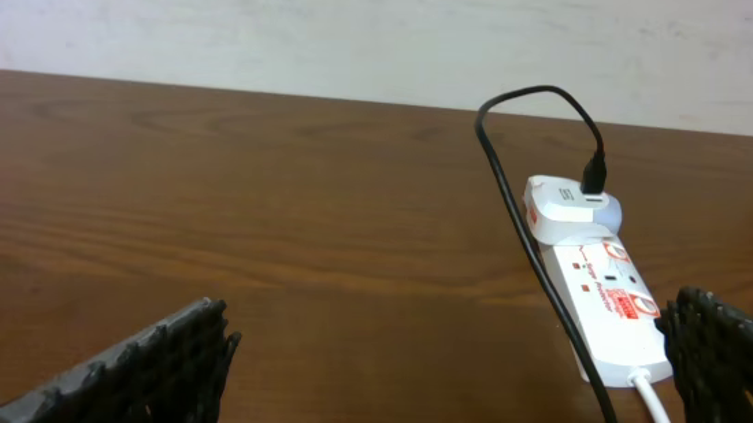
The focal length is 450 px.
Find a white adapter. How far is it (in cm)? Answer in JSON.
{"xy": [572, 218], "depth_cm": 34.2}
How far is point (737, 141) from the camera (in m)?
0.635
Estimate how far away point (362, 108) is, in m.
0.591
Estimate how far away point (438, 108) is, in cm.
61.6
